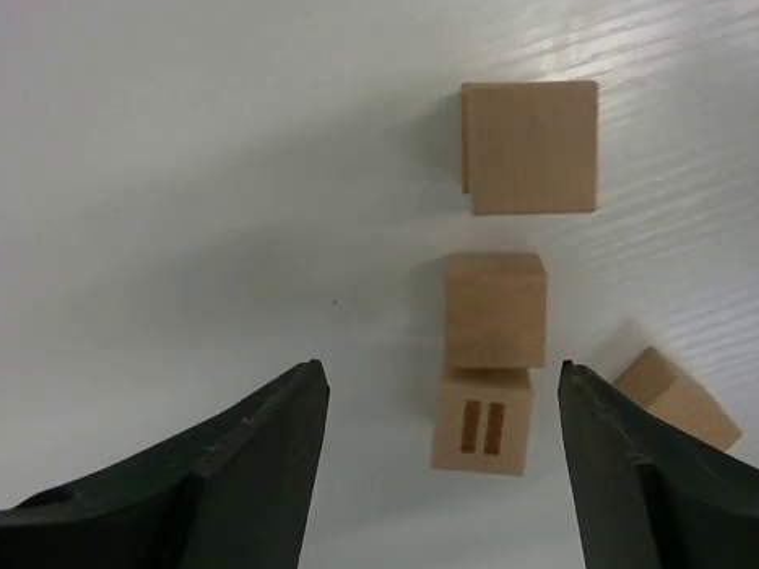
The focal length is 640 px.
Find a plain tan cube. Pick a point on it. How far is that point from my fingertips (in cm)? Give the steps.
Where the fingertips would meet: at (438, 377), depth ≈ 14.9 cm
Plain tan cube: at (529, 134), depth ≈ 14.5 cm
Forward = object depth − fingertip depth = 14.5 − 14.9 = -0.4 cm
Right of the fingertips ≈ 2.1 cm
Down from the fingertips ≈ -5.6 cm
Total distance = √(forward² + right² + down²) = √((-0.4)² + 2.1² + (-5.6)²) = 6.0 cm
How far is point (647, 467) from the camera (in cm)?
8.3
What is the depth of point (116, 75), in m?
0.200
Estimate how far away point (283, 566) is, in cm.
11.6
